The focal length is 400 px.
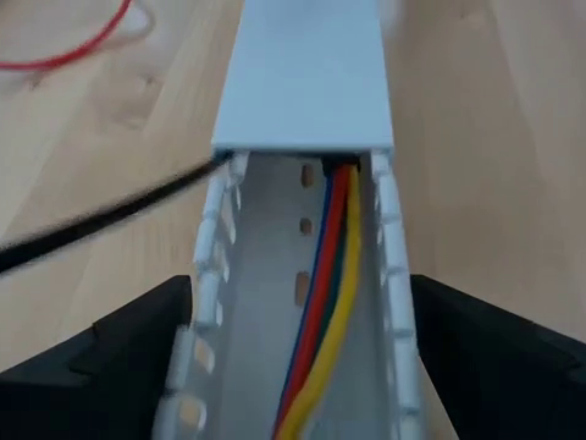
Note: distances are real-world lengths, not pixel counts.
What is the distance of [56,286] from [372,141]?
0.13 meters

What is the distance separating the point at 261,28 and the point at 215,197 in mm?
75

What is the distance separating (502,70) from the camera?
0.20 m

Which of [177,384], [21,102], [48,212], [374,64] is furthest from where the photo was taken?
[21,102]

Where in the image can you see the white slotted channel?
(299, 281)

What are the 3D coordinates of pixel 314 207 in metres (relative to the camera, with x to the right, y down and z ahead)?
(0.008, -0.005, 0.149)

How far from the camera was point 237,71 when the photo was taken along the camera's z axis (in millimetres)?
134

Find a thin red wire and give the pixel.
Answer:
(62, 59)

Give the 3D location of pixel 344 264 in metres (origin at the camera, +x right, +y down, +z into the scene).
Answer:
(0.015, 0.013, 0.119)

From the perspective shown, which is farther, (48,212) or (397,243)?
(48,212)

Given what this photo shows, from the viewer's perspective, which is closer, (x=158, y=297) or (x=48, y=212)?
(x=158, y=297)

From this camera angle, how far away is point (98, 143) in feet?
0.62

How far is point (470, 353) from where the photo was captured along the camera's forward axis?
0.08 metres

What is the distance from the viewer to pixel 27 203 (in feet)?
0.56

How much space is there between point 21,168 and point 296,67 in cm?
14.3

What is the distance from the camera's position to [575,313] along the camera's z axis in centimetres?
13.1

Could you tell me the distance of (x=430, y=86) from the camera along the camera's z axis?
0.20m

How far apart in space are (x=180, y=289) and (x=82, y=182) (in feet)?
0.36

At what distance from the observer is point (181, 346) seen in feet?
0.29
